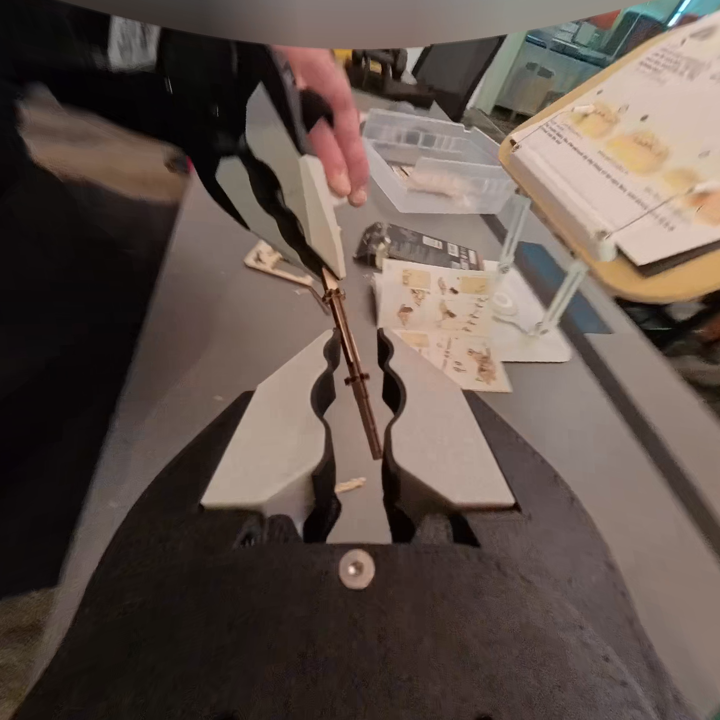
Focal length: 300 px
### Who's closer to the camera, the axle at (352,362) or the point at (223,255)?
The axle at (352,362), it seems.

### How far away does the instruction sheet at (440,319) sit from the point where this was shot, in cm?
Maybe 40.6 cm.

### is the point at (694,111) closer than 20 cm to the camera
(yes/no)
no

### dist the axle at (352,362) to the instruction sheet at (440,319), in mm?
The distance is about 274 mm.

